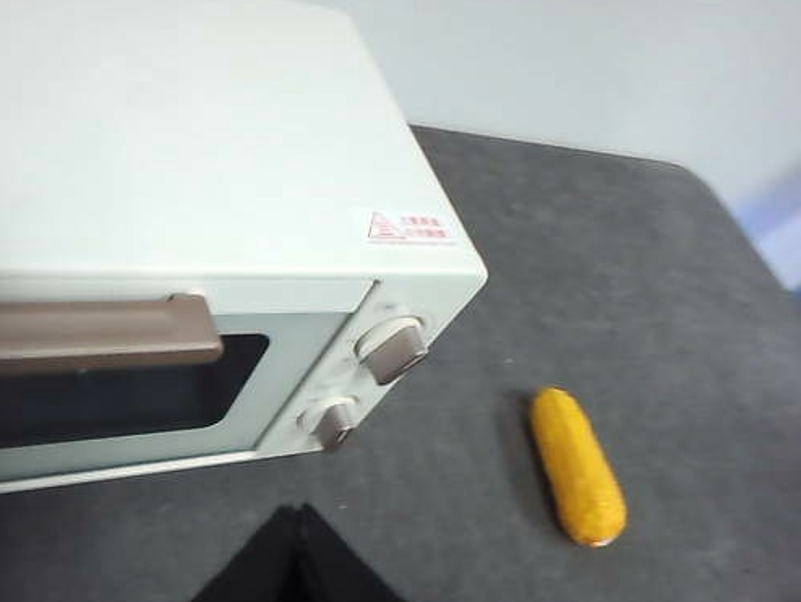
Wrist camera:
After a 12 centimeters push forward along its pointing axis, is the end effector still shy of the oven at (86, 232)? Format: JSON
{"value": true}
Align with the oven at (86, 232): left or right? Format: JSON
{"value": "left"}
